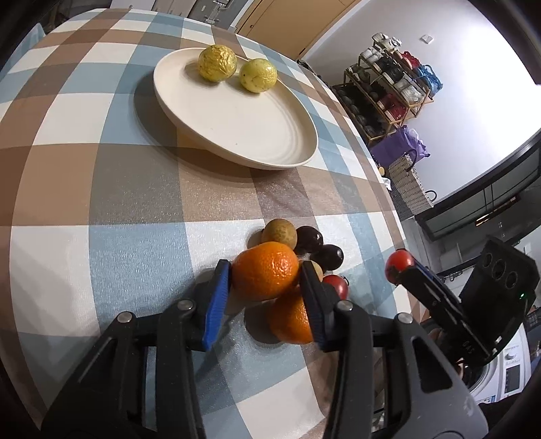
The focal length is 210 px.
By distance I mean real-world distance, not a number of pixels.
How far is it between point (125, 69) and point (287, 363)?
0.35 meters

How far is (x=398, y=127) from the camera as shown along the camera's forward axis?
4.775 feet

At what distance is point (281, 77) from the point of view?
0.38 meters

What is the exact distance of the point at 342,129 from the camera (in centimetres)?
43.5

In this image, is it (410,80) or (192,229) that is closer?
(192,229)

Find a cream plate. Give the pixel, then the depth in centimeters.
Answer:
[257, 135], 23.4 centimeters

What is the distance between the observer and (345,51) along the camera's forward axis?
1933 millimetres

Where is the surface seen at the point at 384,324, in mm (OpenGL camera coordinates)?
(49, -45, -65)

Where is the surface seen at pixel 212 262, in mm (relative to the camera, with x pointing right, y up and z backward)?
(-38, -37, -146)

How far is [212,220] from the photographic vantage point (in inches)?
6.33

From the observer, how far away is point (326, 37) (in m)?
2.09

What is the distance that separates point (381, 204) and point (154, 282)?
41.9 centimetres

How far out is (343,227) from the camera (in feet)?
0.86

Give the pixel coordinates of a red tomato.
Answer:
[336,285]

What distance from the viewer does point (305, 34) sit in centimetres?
202.2

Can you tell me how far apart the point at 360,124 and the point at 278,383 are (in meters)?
1.91

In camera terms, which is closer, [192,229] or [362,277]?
[192,229]

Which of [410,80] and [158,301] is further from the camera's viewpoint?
[410,80]

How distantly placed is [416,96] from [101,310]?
1939mm

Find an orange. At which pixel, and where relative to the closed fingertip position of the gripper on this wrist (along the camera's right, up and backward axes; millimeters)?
(264, 270), offset (0, 1, 15)
